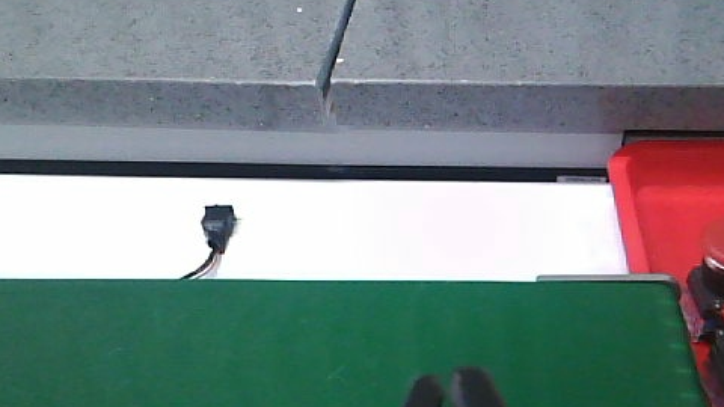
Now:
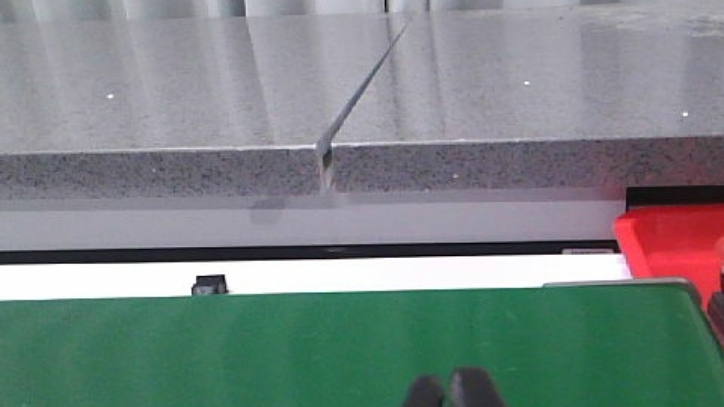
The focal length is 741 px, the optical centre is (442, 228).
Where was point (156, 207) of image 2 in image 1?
[157, 128]
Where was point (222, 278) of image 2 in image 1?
[230, 208]
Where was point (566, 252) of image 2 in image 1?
[561, 179]
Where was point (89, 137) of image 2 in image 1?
[81, 55]
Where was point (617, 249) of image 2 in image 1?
[609, 181]
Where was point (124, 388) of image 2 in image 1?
[162, 393]
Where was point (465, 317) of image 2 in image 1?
[464, 316]
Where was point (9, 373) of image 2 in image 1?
[56, 370]
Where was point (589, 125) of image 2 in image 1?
[592, 63]
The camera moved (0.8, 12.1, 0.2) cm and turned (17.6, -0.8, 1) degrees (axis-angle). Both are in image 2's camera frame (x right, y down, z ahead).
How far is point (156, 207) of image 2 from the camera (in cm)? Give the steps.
Same point in image 1: (157, 128)
Lens distortion: small
Without the rotation = (157, 128) rotated by (-17.6, 0.8, -1) degrees = (167, 362)
Parallax in y = 362 - 207 = 155 px
Pixels from centre = 362 - 228 = 134 px
Depth = (focal length * move down - pixels from centre * move ahead) / parallax = (741 * 12.1 - 134 * 0.2) / 155 = (8966.1 - 26.8) / 155 = 8939.3 / 155 = 57.7 cm
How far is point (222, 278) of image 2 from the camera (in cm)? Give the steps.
Same point in image 1: (230, 208)
Lens distortion: small
Without the rotation = (230, 208) rotated by (-17.6, 0.8, -1) degrees = (235, 445)
Parallax in y = 445 - 278 = 167 px
Pixels from centre = 445 - 228 = 217 px
Depth = (focal length * move down - pixels from centre * move ahead) / parallax = (741 * 12.1 - 217 * 0.2) / 167 = (8966.1 - 43.4) / 167 = 8922.7 / 167 = 53.4 cm
